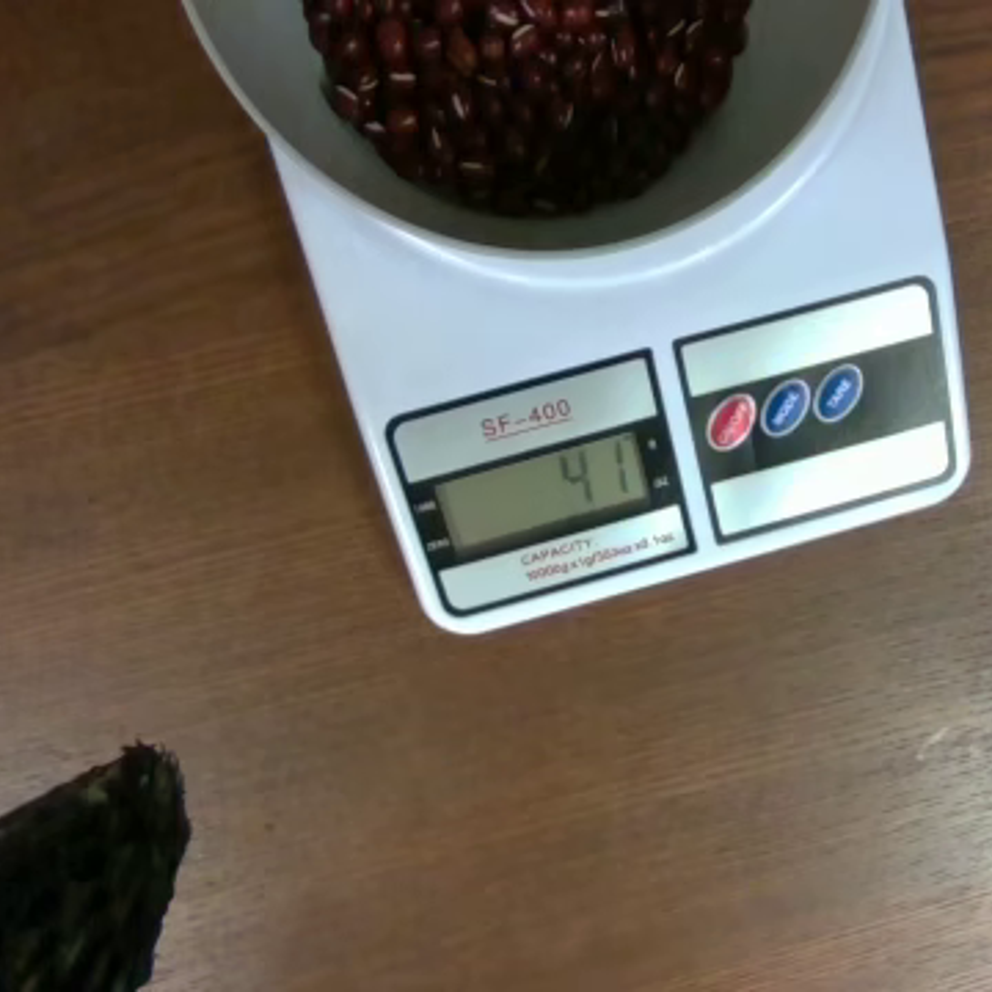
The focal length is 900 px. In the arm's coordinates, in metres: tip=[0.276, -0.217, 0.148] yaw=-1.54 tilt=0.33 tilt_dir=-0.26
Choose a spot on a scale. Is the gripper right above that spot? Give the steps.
Scale: pixel (662, 409)
Where the gripper would land: (561, 551)
Error right in the image ~ 0.025 m
Error up in the image ~ 0.037 m
Image right, in the arm's axes = (cos(yaw), sin(yaw)) = (cos(-1.54), sin(-1.54)) = (0.031, -1.000)
Image up, in the arm's axes = (-sin(yaw), cos(yaw)) = (1.000, 0.031)
Move = error right * image right + error up * image up = 0.025 * (0.031, -1.000) + 0.037 * (1.000, 0.031) = (0.038, -0.024) m
New position = tip + move = (0.276, -0.217) + (0.038, -0.024) = (0.314, -0.241) m
Distance to move = sqrt(0.038**2 + (-0.024)**2) = 0.045 m
Lined up (within 0.02 m)? 0.045 >= 0.02, so no
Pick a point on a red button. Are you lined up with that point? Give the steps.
Red button: pixel (737, 414)
Where the gripper would land: (561, 551)
Error right in the image ~ 0.044 m
Error up in the image ~ 0.036 m
Image right, in the arm's axes = (cos(yaw), sin(yaw)) = (cos(-1.54), sin(-1.54)) = (0.031, -1.000)
Image up, in the arm's axes = (-sin(yaw), cos(yaw)) = (1.000, 0.031)
Move = error right * image right + error up * image up = 0.044 * (0.031, -1.000) + 0.036 * (1.000, 0.031) = (0.037, -0.043) m
New position = tip + move = (0.276, -0.217) + (0.037, -0.043) = (0.313, -0.260) m
Distance to move = sqrt(0.037**2 + (-0.043)**2) = 0.057 m
Lined up (within 0.02 m)? 0.057 >= 0.02, so no
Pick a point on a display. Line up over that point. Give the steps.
Display: pixel (582, 483)
Where the gripper would land: (561, 551)
Error right in the image ~ 0.006 m
Error up in the image ~ 0.018 m
Image right, in the arm's axes = (cos(yaw), sin(yaw)) = (cos(-1.54), sin(-1.54)) = (0.031, -1.000)
Image up, in the arm's axes = (-sin(yaw), cos(yaw)) = (1.000, 0.031)
Move = error right * image right + error up * image up = 0.006 * (0.031, -1.000) + 0.018 * (1.000, 0.031) = (0.018, -0.005) m
New position = tip + move = (0.276, -0.217) + (0.018, -0.005) = (0.294, -0.222) m
Distance to move = sqrt(0.018**2 + (-0.005)**2) = 0.019 m
Lined up to begin with (within 0.02 m)? 0.019 < 0.02, so yes
